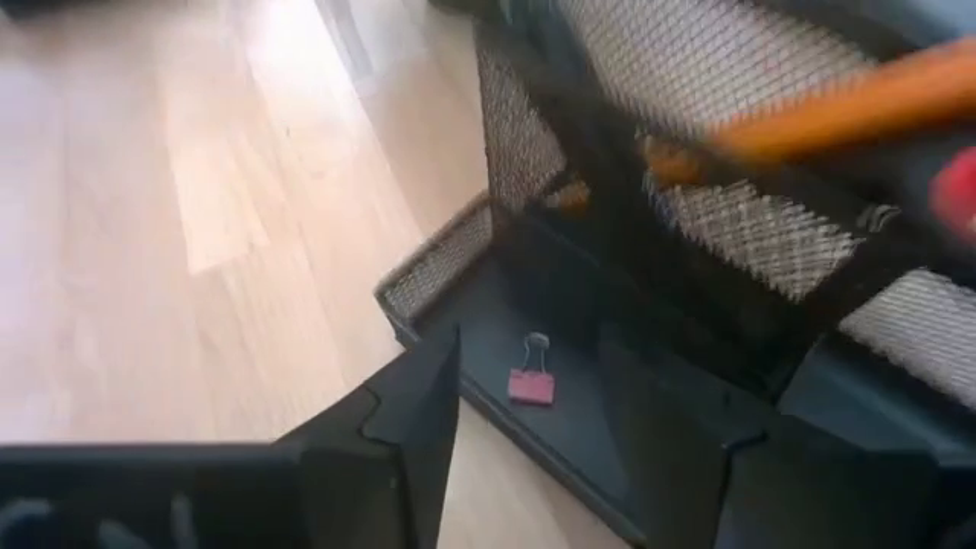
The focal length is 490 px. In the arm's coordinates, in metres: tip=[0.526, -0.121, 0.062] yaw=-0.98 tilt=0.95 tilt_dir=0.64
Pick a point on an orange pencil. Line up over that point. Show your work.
Orange pencil: at (854, 105)
Spot straight below the gripper: (532, 432)
Error right in the image: about 0.061 m
Error up in the image: about 0.032 m
Image right, in the arm's axes = (cos(yaw), sin(yaw)) = (cos(-0.98), sin(-0.98)) = (0.557, -0.830)
Image up, in the arm's axes = (-sin(yaw), cos(yaw)) = (0.830, 0.557)
Move = error right * image right + error up * image up = 0.061 * (0.557, -0.830) + 0.032 * (0.830, 0.557) = (0.061, -0.033) m
Target = tip + move = (0.526, -0.121) + (0.061, -0.033) = (0.587, -0.154) m
Distance to move = sqrt(0.061^2 + (-0.033)^2) = 0.069 m
Lined up already (within 0.02 m)? 0.069 >= 0.02, so no
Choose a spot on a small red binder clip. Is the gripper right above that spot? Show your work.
Small red binder clip: at (531, 380)
Spot straight below the gripper: (532, 432)
Error right in the image: about 0.001 m
Error up in the image: about 0.017 m
Image right, in the arm's axes = (cos(yaw), sin(yaw)) = (cos(-0.98), sin(-0.98)) = (0.557, -0.830)
Image up, in the arm's axes = (-sin(yaw), cos(yaw)) = (0.830, 0.557)
Move = error right * image right + error up * image up = 0.001 * (0.557, -0.830) + 0.017 * (0.830, 0.557) = (0.015, 0.009) m
Target = tip + move = (0.526, -0.121) + (0.015, 0.009) = (0.541, -0.112) m
Distance to move = sqrt(0.015^2 + 0.009^2) = 0.017 m
Lined up (within 0.02 m)? 0.017 < 0.02, so yes
